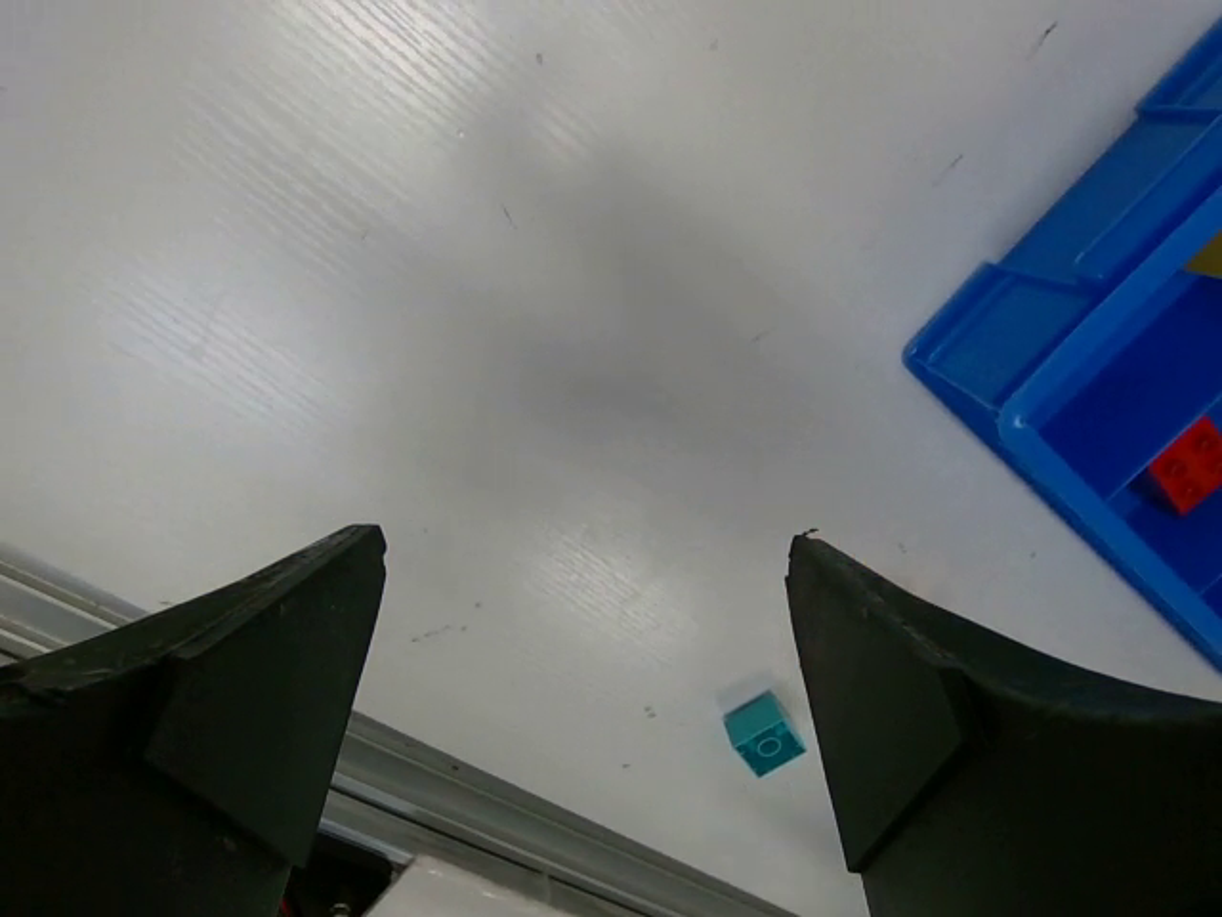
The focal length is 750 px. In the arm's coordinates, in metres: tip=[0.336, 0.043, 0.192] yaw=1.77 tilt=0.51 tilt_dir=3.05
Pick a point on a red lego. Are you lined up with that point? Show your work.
Red lego: pixel (1186, 469)
Going straight down, the gripper lands at: (530, 338)
Offset right in the image ≈ 0.288 m
Offset up in the image ≈ -0.056 m
Image right, in the arm's axes = (cos(yaw), sin(yaw)) = (cos(1.77), sin(1.77)) = (-0.198, 0.980)
Image up, in the arm's axes = (-sin(yaw), cos(yaw)) = (-0.980, -0.198)
Move = offset right × image right + offset up × image up = 0.288 × (-0.198, 0.980) + (-0.056) × (-0.980, -0.198) = (-0.002, 0.293) m
Goal = tip + move = (0.336, 0.043) + (-0.002, 0.293) = (0.334, 0.336) m
Length of the move = √((-0.002)² + 0.293²) = 0.293 m
Lined up (within 0.02 m)? 0.293 ≥ 0.02, so no
